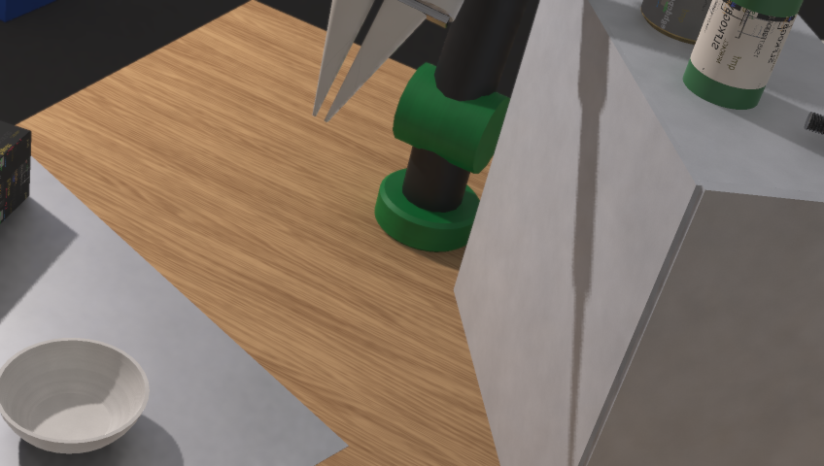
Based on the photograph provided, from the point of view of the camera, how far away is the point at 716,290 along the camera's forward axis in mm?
705

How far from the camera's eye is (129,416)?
87.6 cm

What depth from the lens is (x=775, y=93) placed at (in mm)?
784

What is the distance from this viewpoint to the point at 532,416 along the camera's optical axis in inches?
34.64

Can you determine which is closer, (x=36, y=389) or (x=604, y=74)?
(x=604, y=74)

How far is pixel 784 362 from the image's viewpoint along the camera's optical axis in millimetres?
751

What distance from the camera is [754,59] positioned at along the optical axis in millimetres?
730

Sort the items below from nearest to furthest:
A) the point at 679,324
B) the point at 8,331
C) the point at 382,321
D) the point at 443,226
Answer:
1. the point at 679,324
2. the point at 8,331
3. the point at 382,321
4. the point at 443,226

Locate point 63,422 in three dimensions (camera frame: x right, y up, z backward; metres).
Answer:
(-0.256, -0.140, -0.875)

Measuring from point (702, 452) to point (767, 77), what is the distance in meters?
0.250

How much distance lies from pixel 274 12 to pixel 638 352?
0.909m

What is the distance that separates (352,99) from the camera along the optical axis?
1366mm

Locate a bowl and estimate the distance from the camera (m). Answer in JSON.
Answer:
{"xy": [72, 394], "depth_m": 0.899}

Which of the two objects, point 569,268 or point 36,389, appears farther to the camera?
point 36,389

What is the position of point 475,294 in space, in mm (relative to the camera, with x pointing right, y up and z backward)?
(56, -54, -1045)

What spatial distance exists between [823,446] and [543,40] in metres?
0.365

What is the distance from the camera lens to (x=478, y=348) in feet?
3.358

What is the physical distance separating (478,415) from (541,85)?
0.903 ft
